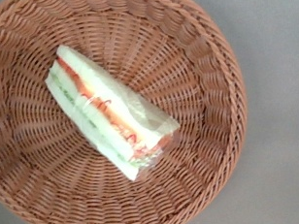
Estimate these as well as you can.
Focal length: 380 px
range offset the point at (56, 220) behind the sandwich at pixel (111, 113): 6.9 centimetres
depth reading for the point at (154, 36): 40.8 centimetres
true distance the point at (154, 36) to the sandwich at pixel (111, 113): 10.5 centimetres
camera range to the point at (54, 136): 43.6 centimetres
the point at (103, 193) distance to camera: 45.5 centimetres
